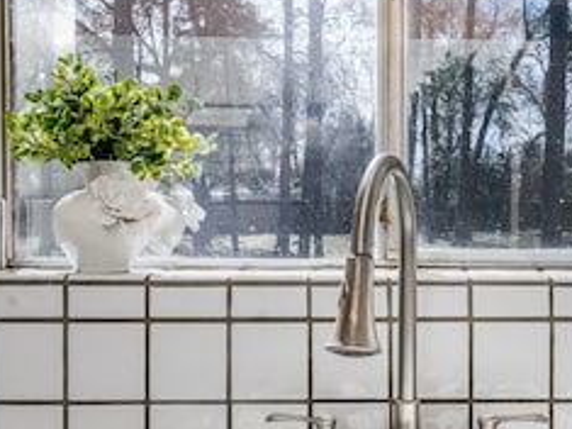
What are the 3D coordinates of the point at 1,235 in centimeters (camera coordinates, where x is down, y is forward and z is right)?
(3, 142, -41)

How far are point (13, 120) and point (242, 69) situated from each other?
0.33m

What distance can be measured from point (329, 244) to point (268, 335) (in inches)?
8.2

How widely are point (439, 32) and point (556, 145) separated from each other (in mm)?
245

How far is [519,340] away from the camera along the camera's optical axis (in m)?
1.19

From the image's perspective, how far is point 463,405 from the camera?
1199mm

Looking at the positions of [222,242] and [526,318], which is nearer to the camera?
[526,318]

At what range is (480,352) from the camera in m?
1.20

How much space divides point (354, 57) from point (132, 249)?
17.1 inches

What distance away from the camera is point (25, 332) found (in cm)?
129

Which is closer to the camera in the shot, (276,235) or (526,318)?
(526,318)

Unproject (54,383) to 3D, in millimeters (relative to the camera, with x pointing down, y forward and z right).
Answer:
(229, 1283, -304)

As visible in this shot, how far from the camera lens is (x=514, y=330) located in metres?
1.19

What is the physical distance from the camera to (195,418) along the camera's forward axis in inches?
49.5

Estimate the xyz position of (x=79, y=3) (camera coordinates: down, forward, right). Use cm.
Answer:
(-32, 146, -30)

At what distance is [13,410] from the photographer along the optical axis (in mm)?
1291

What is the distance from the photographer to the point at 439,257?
1352mm

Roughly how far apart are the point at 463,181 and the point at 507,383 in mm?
327

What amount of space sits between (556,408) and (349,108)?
54cm

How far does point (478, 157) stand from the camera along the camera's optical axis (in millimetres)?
1358
